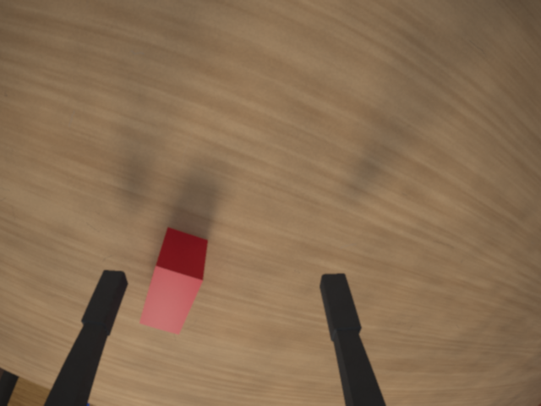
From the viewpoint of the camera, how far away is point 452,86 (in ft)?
0.340

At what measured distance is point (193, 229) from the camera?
127 mm

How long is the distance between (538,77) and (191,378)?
0.824 feet

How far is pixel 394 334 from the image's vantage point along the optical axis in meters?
0.177

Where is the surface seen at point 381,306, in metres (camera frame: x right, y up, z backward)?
(0.059, -0.055, -0.161)

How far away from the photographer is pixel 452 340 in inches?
7.55

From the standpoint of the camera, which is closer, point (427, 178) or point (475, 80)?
point (475, 80)

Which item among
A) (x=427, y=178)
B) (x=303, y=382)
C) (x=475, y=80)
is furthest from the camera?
(x=303, y=382)

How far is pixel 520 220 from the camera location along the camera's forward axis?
14.1 cm

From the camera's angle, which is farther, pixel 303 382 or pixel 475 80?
pixel 303 382

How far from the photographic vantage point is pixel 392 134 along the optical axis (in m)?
0.112

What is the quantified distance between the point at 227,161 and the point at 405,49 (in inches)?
2.88

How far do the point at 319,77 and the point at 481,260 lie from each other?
0.134 m

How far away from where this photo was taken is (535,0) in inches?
3.31

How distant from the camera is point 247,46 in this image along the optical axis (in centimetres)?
9.3

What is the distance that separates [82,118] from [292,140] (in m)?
0.075

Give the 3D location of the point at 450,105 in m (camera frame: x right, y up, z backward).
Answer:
(0.068, 0.037, -0.107)
